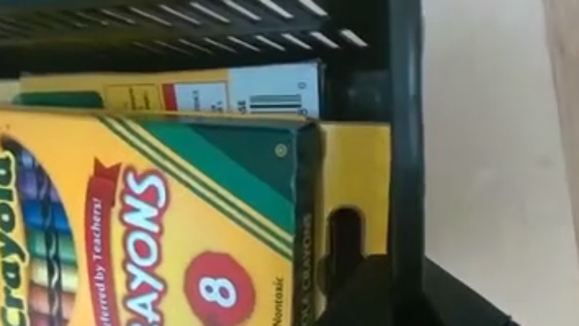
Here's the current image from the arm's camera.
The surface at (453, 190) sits 17.0 cm from the camera.
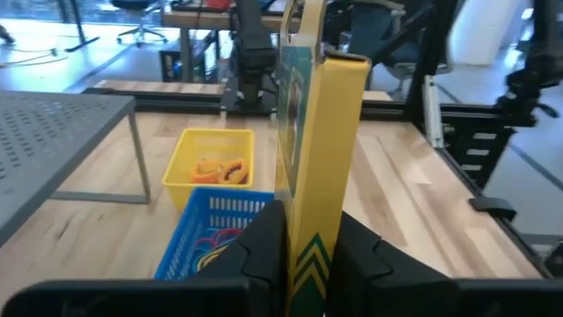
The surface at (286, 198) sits 9.5 cm from the camera.
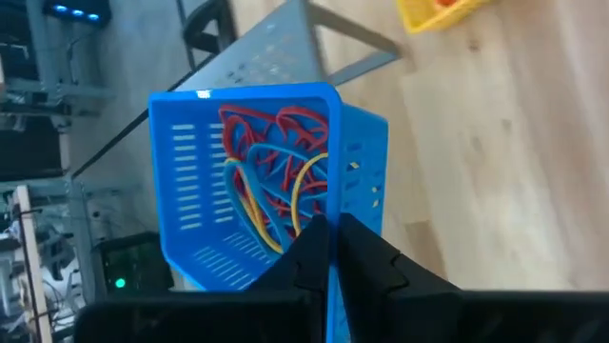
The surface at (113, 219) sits 255.8 cm from the camera.
